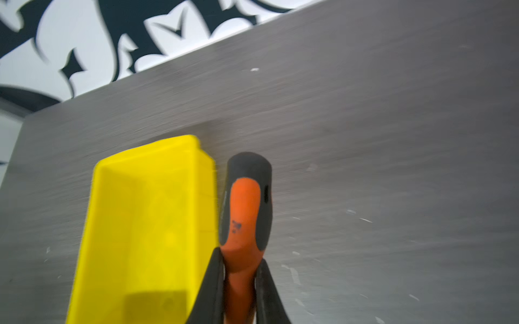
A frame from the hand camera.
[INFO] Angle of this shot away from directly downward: 24°
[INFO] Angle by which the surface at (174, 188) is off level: 1°
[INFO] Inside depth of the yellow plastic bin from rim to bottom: 0.070 m
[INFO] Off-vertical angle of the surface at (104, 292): 2°
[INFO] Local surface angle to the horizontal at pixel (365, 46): 0°
